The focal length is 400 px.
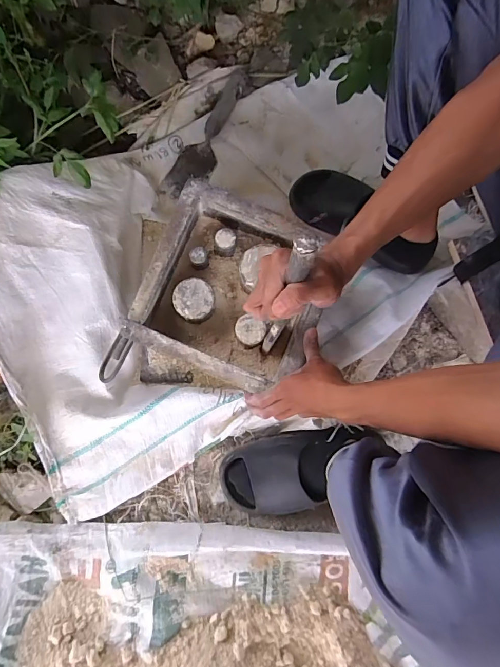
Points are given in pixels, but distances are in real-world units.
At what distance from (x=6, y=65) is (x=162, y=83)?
255mm

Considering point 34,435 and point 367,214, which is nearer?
point 367,214

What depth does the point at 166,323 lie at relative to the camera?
608 millimetres

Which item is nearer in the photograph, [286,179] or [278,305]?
[278,305]

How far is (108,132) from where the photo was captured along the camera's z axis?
1.715 feet

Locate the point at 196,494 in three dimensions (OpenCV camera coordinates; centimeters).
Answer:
(-8.5, 25.0, 63.8)

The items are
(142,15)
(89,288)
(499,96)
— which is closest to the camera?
(499,96)

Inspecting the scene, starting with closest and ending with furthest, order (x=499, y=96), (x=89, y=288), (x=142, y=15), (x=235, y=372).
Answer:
(x=499, y=96) < (x=235, y=372) < (x=89, y=288) < (x=142, y=15)

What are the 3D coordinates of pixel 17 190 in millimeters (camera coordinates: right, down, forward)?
(-325, -199, 537)

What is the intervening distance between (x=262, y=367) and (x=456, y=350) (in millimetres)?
336

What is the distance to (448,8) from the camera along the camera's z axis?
1.249 feet

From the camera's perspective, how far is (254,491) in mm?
609

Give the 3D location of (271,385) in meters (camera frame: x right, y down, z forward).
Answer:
(0.028, 0.069, 0.545)

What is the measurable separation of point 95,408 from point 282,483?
0.987ft

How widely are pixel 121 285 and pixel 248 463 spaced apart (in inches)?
13.42

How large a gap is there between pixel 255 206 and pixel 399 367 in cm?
35.2

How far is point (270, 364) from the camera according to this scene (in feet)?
1.932

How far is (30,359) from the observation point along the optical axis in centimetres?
58.3

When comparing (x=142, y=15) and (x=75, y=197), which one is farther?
(x=142, y=15)

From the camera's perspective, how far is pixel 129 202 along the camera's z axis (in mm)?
660

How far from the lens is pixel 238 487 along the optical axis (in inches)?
24.10

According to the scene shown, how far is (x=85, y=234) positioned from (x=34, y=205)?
0.077 m

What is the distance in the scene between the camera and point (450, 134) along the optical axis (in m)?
0.360
